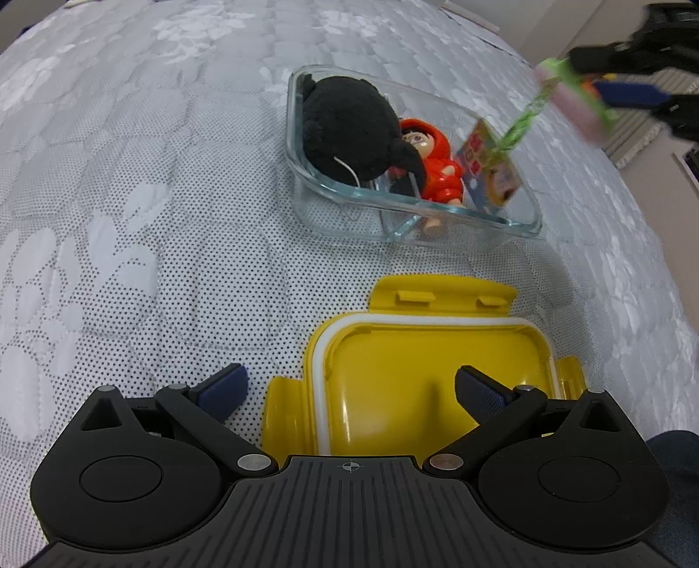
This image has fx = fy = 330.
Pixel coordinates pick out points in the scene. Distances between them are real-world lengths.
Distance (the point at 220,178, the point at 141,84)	154 millimeters
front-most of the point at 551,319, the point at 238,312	the point at 238,312
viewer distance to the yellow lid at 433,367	185 millimeters
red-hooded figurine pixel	437,171
